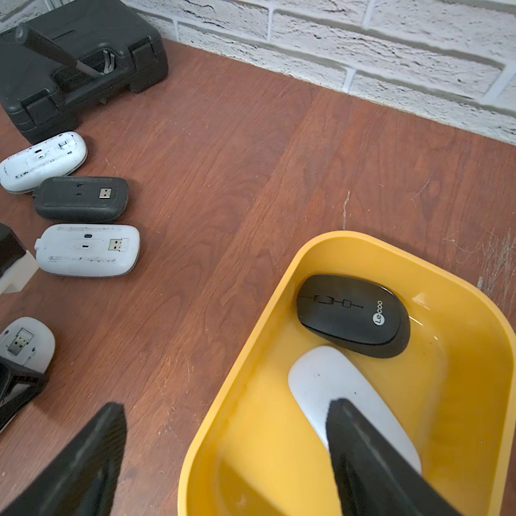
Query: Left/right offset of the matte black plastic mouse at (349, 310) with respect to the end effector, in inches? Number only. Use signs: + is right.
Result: 4.1
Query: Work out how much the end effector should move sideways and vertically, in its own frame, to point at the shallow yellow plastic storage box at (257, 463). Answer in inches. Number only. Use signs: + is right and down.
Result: (0.9, 6.2)
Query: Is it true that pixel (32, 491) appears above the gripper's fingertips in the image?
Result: no
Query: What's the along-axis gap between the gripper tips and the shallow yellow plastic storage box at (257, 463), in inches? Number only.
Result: 3.0
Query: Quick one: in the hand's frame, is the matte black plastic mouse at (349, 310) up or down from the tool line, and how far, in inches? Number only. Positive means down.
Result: 2.5
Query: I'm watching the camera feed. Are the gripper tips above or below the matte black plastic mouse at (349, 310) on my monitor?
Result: below
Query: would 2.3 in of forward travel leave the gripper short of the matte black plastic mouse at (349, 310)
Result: yes
